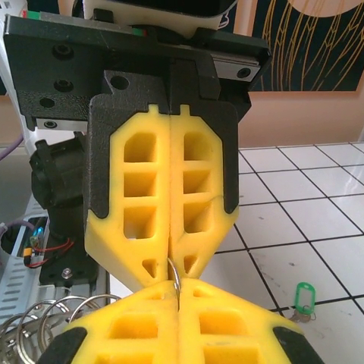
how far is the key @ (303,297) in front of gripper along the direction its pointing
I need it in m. 0.202
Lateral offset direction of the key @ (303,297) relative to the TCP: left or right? right
